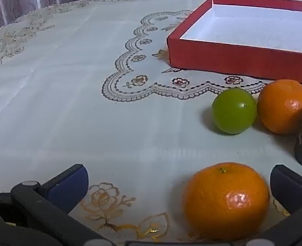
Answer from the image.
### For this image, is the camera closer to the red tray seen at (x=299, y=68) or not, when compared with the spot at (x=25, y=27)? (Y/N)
Y

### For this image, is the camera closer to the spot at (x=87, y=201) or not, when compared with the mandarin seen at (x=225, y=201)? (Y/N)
N

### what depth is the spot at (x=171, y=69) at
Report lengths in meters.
0.292 meters

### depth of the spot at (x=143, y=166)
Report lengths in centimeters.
19.1 centimeters

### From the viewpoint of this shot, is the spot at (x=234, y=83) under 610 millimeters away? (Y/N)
Y

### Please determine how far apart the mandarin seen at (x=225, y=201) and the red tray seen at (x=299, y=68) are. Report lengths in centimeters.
17.1 centimeters

